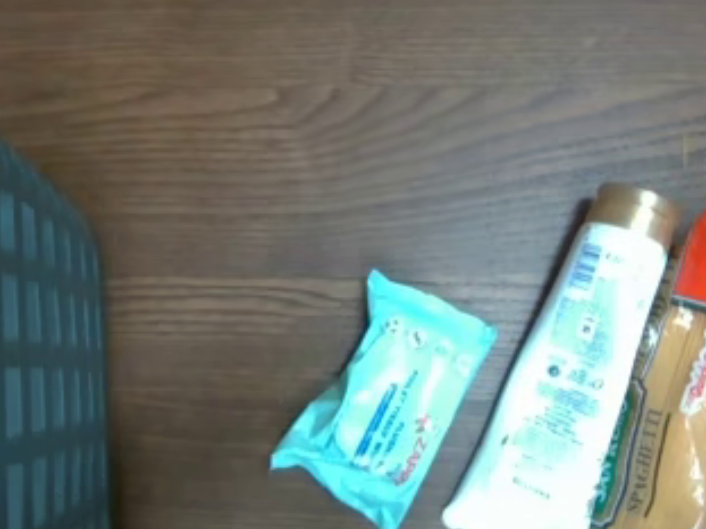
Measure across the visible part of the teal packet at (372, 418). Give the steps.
True span ~ 12.2 cm
Opposite edges: (334, 494), (434, 297)
Apparent span = sqrt((434 - 334)**2 + (494 - 297)**2) = 221 px
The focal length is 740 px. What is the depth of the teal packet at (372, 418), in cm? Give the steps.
Depth = focal length * true span / apparent span = 740 * 12.2 / 221 = 40.9 cm
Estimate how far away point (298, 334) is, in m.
0.444
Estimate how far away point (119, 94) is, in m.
0.483
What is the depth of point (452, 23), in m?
0.477
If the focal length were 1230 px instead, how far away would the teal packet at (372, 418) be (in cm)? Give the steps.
Depth = focal length * true span / apparent span = 1230 * 12.2 / 221 = 67.9 cm
